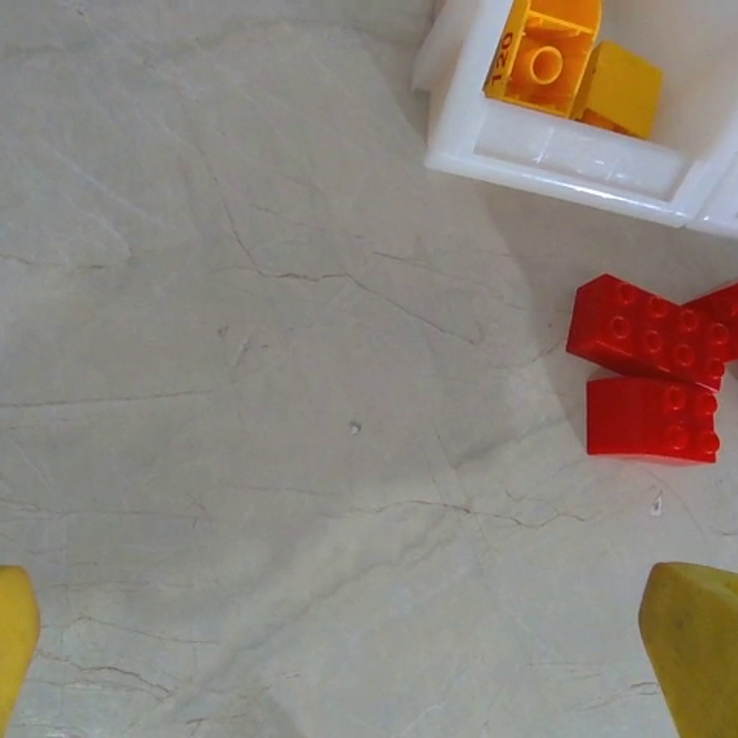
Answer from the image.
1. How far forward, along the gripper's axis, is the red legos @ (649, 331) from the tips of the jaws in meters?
0.161 m forward.
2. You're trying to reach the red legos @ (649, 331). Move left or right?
The answer is right.
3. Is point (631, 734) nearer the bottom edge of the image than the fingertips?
Yes.
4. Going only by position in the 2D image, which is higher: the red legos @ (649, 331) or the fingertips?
In the 2D image, the red legos @ (649, 331) appears higher than the fingertips.
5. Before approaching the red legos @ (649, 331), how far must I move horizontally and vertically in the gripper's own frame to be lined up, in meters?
The gripper should go 0.130 m right and 0.021 m down.
